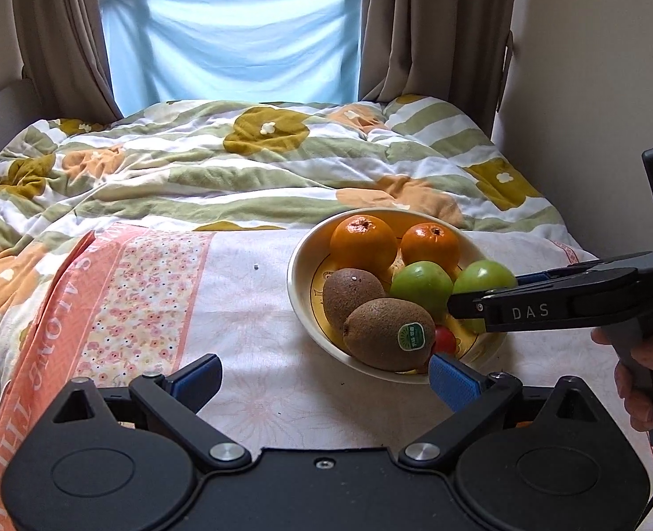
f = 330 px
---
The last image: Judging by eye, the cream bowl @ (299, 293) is 27.2 cm from the camera.
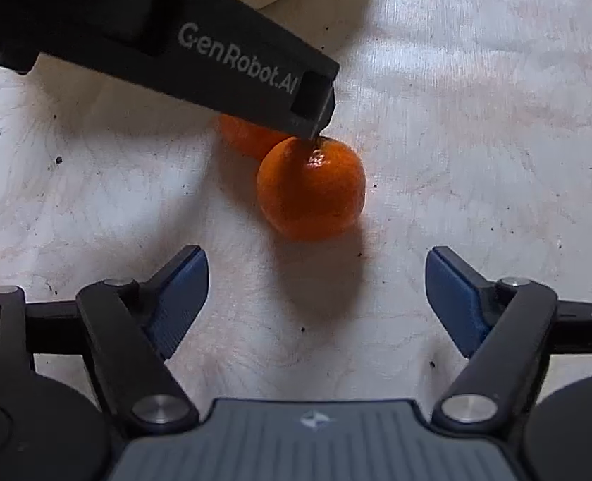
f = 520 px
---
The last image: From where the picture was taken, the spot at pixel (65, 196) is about 20.7 cm away.
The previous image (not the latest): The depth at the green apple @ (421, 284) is 25.3 cm.
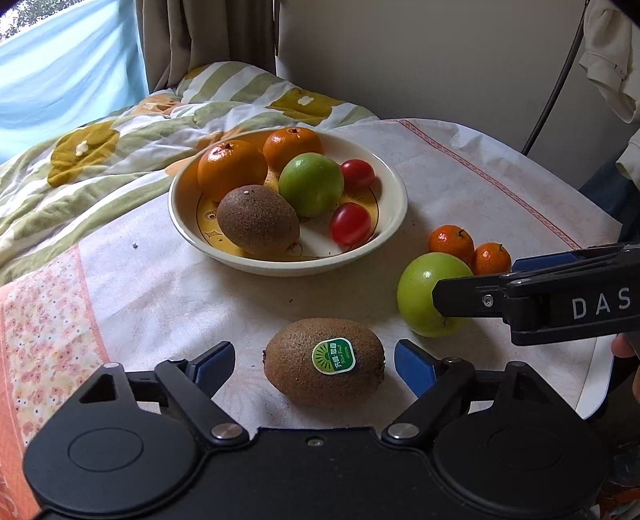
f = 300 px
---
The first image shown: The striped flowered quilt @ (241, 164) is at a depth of 80.3 cm.
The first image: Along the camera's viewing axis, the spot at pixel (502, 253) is 36.3 cm out.
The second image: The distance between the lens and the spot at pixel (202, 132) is 21.3 cm.
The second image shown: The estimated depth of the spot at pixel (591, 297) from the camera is 17.1 cm.
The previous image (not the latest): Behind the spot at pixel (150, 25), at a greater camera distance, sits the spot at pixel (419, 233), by 11.8 cm.
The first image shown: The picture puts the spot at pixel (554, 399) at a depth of 7.1 cm.
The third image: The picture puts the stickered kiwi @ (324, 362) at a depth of 14.2 cm.
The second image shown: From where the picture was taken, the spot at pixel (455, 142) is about 20.1 cm away.
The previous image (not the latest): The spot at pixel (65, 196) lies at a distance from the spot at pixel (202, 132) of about 6.5 cm.
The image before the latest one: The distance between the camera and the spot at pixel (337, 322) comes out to 17.8 cm.
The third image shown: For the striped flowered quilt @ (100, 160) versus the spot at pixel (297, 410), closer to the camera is the spot at pixel (297, 410).
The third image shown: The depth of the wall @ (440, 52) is 65.2 cm.
